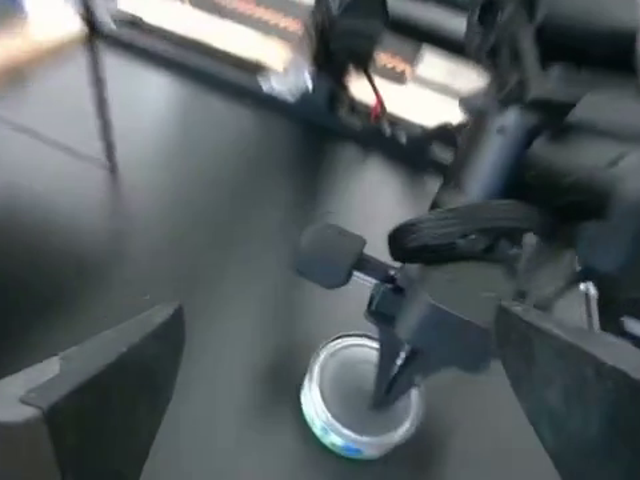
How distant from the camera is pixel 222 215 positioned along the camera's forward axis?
0.43m

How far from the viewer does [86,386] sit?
6.4cm

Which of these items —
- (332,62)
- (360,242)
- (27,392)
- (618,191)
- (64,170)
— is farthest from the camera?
(332,62)

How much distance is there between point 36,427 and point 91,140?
0.48m

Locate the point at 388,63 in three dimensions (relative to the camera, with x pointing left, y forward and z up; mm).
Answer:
(-114, 730, 296)

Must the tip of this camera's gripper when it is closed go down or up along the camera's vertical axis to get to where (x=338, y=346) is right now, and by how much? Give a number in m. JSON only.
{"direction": "down", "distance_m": 0.064}

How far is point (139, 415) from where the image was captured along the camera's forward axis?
0.08 meters

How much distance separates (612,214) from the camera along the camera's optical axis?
177 millimetres

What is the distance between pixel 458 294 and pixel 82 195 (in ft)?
1.19

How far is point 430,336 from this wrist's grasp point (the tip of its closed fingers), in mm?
126

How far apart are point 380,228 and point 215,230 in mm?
178

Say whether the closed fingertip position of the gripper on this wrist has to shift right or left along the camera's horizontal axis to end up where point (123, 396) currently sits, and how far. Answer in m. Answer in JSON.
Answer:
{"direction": "left", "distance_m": 0.041}

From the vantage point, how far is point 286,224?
44.7 cm

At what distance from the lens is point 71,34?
0.33 m

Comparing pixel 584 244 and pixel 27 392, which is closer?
pixel 27 392

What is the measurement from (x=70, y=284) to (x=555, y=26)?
0.37 meters

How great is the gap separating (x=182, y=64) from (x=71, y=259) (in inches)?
14.25

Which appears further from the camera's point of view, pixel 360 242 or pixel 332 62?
pixel 332 62

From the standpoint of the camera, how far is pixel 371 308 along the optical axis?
28.8 centimetres

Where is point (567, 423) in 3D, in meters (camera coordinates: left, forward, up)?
(-0.047, 0.084, -0.035)

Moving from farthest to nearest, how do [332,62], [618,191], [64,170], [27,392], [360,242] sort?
[332,62] → [64,170] → [360,242] → [618,191] → [27,392]

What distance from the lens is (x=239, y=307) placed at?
367 millimetres

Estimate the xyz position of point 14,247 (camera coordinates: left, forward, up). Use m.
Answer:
(0.260, 0.353, -0.006)

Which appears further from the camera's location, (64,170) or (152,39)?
(152,39)

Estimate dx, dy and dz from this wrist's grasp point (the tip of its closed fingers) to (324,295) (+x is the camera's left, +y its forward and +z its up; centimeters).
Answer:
(0.2, 28.8, -3.1)

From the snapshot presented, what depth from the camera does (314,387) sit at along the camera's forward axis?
31.5 centimetres

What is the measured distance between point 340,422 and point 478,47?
0.830 ft
